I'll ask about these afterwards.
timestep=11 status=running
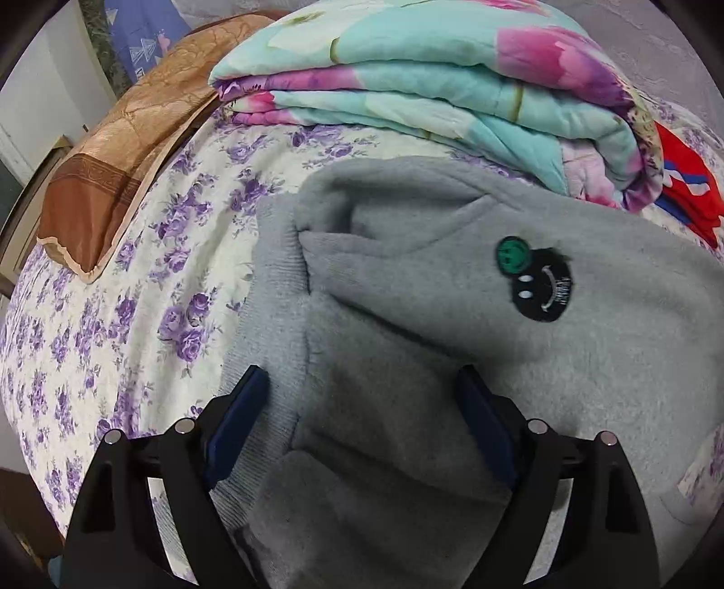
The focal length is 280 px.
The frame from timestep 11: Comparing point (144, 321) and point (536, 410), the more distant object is point (144, 321).
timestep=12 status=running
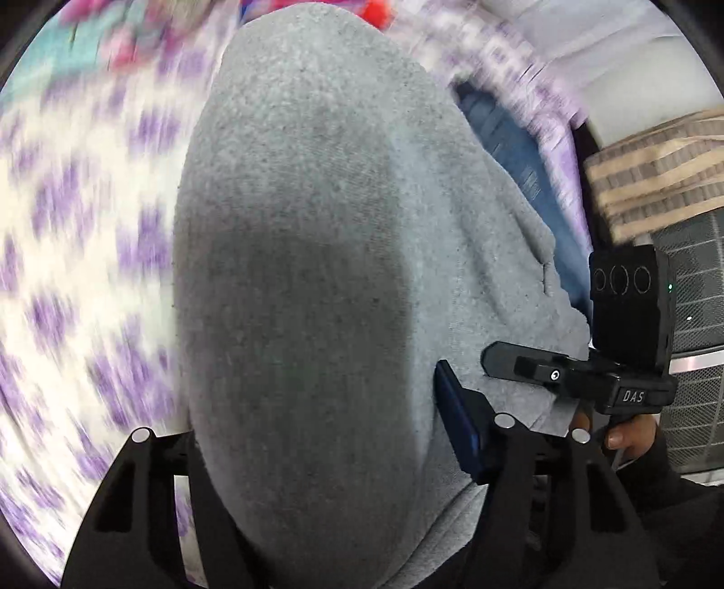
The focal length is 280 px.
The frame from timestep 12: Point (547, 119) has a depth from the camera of 53 centimetres.
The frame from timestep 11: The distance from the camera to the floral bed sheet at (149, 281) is 16 centimetres.
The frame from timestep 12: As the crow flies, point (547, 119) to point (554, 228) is 44 centimetres.
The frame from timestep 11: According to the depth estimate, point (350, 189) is 12 centimetres from the camera.
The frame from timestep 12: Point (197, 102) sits 17 centimetres from the camera.
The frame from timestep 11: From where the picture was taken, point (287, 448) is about 10 centimetres away.
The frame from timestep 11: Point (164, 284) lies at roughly 16 centimetres from the camera.
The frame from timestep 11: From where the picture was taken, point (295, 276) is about 12 centimetres away.
